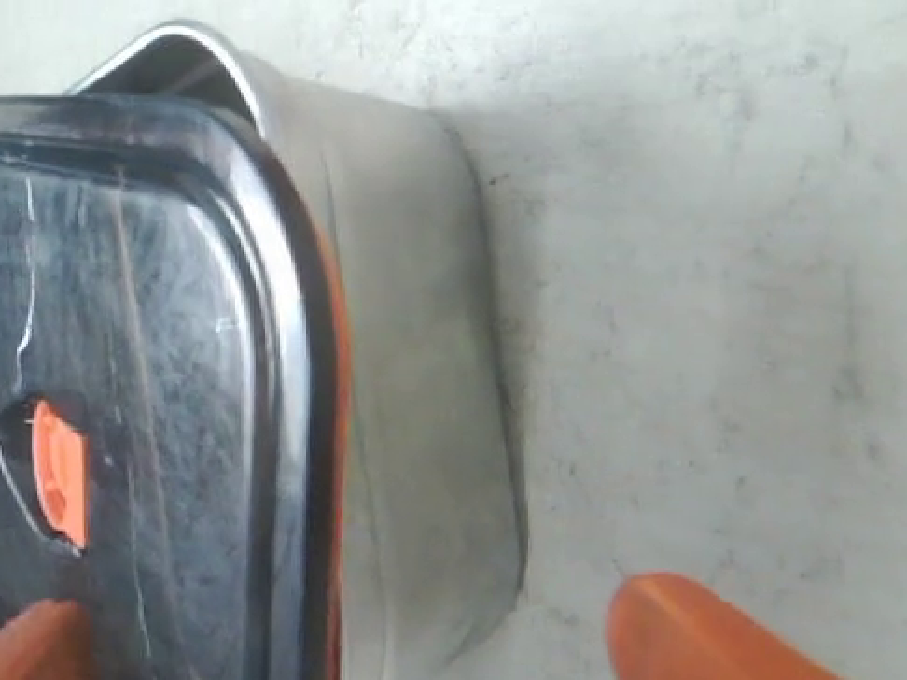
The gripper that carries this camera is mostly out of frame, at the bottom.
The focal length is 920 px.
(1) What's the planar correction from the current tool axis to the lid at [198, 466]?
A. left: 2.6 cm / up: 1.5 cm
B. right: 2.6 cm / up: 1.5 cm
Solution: A
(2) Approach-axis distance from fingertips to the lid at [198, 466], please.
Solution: 3.2 cm
